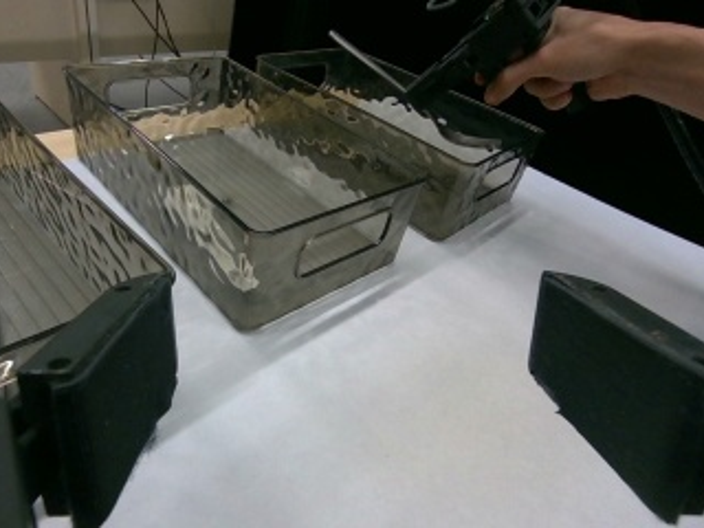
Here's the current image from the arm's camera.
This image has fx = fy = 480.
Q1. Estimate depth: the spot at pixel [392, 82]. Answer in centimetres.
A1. 52.9 centimetres

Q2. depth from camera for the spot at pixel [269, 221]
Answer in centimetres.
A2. 38.4 centimetres

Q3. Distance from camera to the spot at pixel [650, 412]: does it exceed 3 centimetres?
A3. yes

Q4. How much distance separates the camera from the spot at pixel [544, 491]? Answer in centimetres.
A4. 25.3 centimetres

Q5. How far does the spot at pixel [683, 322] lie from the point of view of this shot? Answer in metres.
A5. 0.409 metres

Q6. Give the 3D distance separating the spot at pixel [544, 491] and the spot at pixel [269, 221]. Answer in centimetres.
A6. 26.1 centimetres

